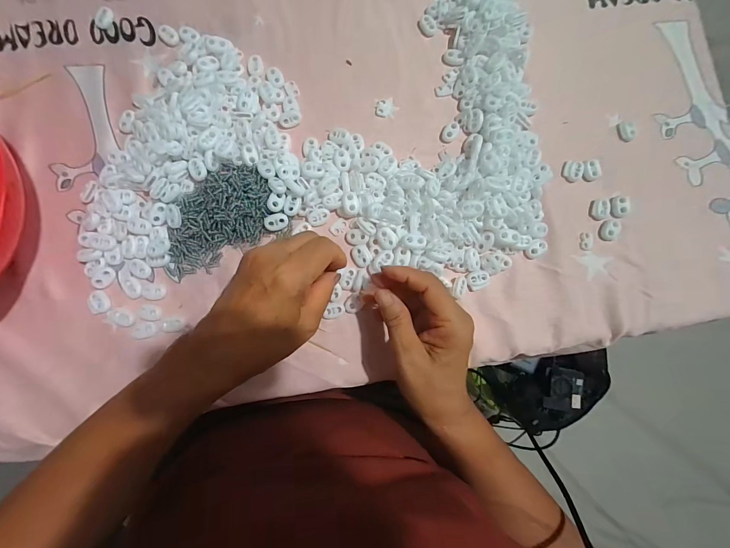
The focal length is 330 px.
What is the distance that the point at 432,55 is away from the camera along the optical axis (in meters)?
0.345

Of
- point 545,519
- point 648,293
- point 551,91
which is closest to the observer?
point 545,519

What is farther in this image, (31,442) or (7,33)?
(7,33)

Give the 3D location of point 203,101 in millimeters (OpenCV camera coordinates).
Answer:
(-158, -168, 318)

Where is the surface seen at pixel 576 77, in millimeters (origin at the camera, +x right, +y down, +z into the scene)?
(237, -220, 365)

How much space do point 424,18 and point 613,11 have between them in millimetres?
206

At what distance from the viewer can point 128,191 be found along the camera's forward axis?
31.7cm

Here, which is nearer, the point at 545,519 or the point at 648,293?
the point at 545,519

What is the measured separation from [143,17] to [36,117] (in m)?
0.147

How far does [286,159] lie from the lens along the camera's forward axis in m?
0.319

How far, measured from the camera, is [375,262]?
1.031ft

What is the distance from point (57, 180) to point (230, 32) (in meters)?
0.228

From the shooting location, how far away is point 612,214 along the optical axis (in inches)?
12.95

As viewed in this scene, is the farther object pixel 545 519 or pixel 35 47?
pixel 35 47

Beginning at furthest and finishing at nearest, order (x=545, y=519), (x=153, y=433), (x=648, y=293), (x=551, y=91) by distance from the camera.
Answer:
1. (x=551, y=91)
2. (x=648, y=293)
3. (x=545, y=519)
4. (x=153, y=433)

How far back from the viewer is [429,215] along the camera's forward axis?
31.0 cm

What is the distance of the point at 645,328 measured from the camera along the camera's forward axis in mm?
323

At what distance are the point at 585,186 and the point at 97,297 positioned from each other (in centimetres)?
49.2

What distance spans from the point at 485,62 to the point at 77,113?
41.6 cm

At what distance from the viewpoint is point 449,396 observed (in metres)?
0.255

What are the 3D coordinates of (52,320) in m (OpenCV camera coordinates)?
(-0.294, 0.043, 0.306)

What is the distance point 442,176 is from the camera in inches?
12.76

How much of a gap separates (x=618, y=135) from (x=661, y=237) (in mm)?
113
